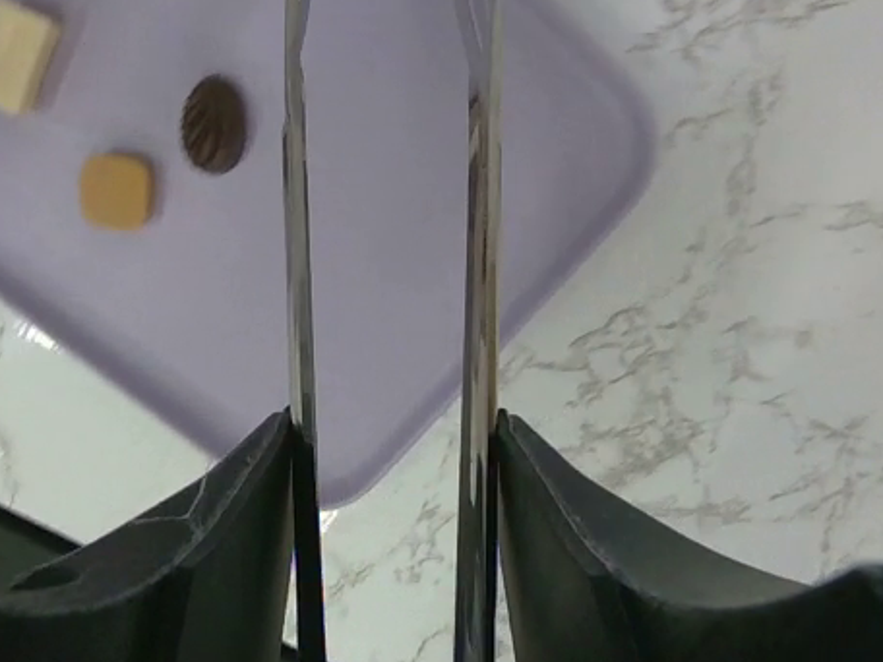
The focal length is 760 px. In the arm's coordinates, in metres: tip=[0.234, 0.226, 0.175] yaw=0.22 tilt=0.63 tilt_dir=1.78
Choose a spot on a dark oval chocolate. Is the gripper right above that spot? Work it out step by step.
Dark oval chocolate: pixel (215, 115)
Where the gripper would land: (395, 285)
Offset right in the picture ≈ -0.065 m
Offset up in the picture ≈ 0.067 m
Picture right, in the arm's axes = (cos(yaw), sin(yaw)) = (cos(0.22), sin(0.22)) = (0.976, 0.218)
Picture up, in the arm's axes = (-sin(yaw), cos(yaw)) = (-0.218, 0.976)
Move = offset right × picture right + offset up × picture up = -0.065 × (0.976, 0.218) + 0.067 × (-0.218, 0.976) = (-0.078, 0.051) m
Target = tip + move = (0.234, 0.226) + (-0.078, 0.051) = (0.156, 0.277) m
Length of the move = √((-0.078)² + 0.051²) = 0.093 m
Lined up (within 0.02 m)? 0.093 ≥ 0.02, so no
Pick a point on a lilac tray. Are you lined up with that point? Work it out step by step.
Lilac tray: pixel (167, 2)
Where the gripper would land: (395, 285)
Offset right in the picture ≈ -0.083 m
Offset up in the picture ≈ 0.108 m
Picture right, in the arm's axes = (cos(yaw), sin(yaw)) = (cos(0.22), sin(0.22)) = (0.976, 0.218)
Picture up, in the arm's axes = (-sin(yaw), cos(yaw)) = (-0.218, 0.976)
Move = offset right × picture right + offset up × picture up = -0.083 × (0.976, 0.218) + 0.108 × (-0.218, 0.976) = (-0.105, 0.087) m
Target = tip + move = (0.234, 0.226) + (-0.105, 0.087) = (0.129, 0.313) m
Length of the move = √((-0.105)² + 0.087²) = 0.136 m
Lined up (within 0.02 m)? 0.136 ≥ 0.02, so no
